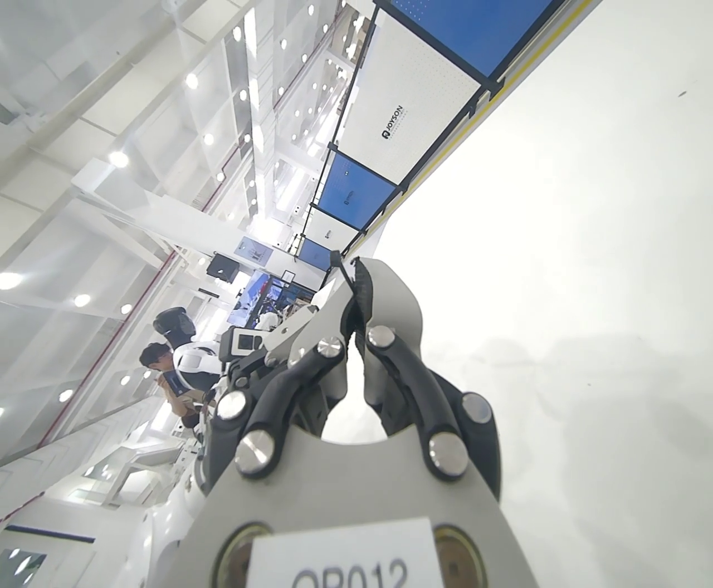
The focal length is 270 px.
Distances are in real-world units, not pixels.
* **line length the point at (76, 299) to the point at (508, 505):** 6.45m
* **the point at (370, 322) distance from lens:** 0.10m
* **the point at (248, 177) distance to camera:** 6.10m
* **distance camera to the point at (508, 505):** 0.14m
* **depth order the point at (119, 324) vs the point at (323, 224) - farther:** the point at (119, 324)
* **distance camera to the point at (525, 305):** 0.19m
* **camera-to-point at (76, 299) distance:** 4.22m
